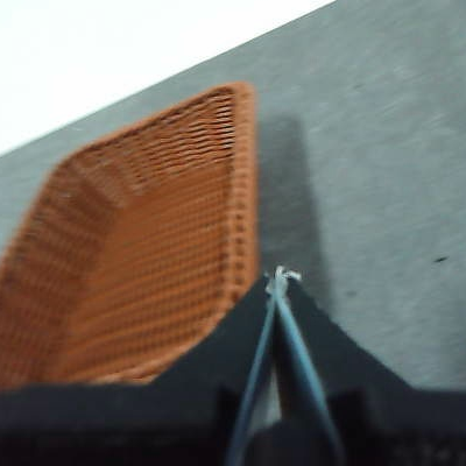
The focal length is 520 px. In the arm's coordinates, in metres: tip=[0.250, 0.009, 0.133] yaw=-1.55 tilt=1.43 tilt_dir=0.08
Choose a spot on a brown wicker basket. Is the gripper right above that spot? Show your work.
Brown wicker basket: at (131, 253)
Spot straight below the gripper: below the image
Offset right in the image: about -0.165 m
Offset up in the image: about 0.216 m
Image right, in the arm's axes = (cos(yaw), sin(yaw)) = (cos(-1.55), sin(-1.55)) = (0.021, -1.000)
Image up, in the arm's axes = (-sin(yaw), cos(yaw)) = (1.000, 0.021)
Move = offset right * image right + offset up * image up = -0.165 * (0.021, -1.000) + 0.216 * (1.000, 0.021) = (0.213, 0.170) m
New position = tip + move = (0.250, 0.009) + (0.213, 0.170) = (0.463, 0.179) m
Distance to move = sqrt(0.213^2 + 0.170^2) = 0.273 m
Lined up (within 0.02 m)? 0.273 >= 0.02, so no
